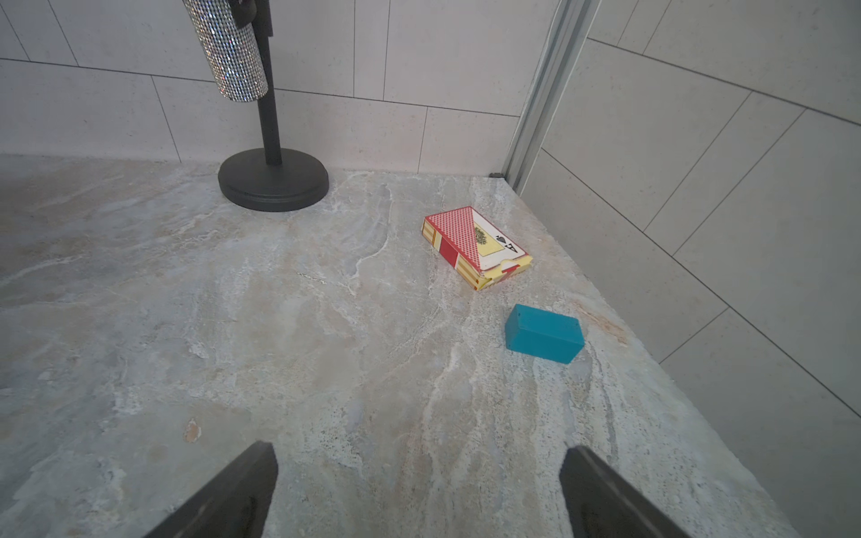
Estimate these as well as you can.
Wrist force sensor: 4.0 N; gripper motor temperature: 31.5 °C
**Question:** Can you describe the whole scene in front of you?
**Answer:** A stone-patterned surface with grey and beige streaks is bordered by pale tiled walls that meet at a corner with a metal strip. On it are a red and yellow card box, a teal block, and a black stand with a sparkly cylinder attached. Two dark gripper fingers show at the bottom of the view.

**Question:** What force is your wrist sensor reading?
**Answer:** It reads 4.0 N.

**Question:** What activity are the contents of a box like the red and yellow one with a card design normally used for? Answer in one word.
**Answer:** Games

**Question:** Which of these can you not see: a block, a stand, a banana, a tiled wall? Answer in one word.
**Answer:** Banana

**Question:** What left-right shift would put the TCP in line with the small teal block seen at (544, 333)? Round it.
**Answer:** right by 0.09 metres

